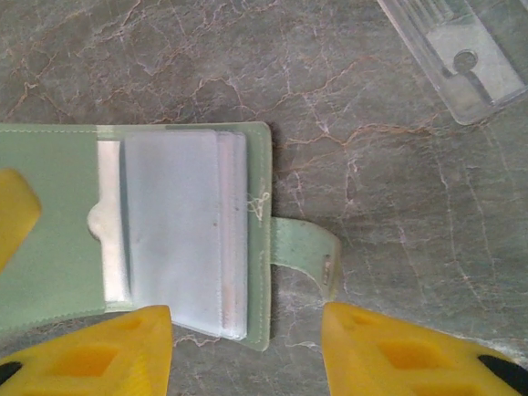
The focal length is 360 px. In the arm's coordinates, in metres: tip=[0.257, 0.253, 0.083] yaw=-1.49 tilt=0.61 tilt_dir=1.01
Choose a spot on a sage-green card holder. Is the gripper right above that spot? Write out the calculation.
Sage-green card holder: pixel (52, 281)
Where the gripper would land: (321, 253)
Gap right in the picture ≈ -0.128 m
Gap up in the picture ≈ -0.023 m
Picture right, in the arm's axes = (cos(yaw), sin(yaw)) = (cos(-1.49), sin(-1.49)) = (0.081, -0.997)
Picture up, in the arm's axes = (-sin(yaw), cos(yaw)) = (0.997, 0.081)
Move = gap right × picture right + gap up × picture up = -0.128 × (0.081, -0.997) + (-0.023) × (0.997, 0.081) = (-0.033, 0.126) m
Target = tip + move = (0.257, 0.253) + (-0.033, 0.126) = (0.224, 0.379) m
Distance to move = √((-0.033)² + 0.126²) = 0.130 m
Lined up (within 0.02 m)? 0.130 ≥ 0.02, so no
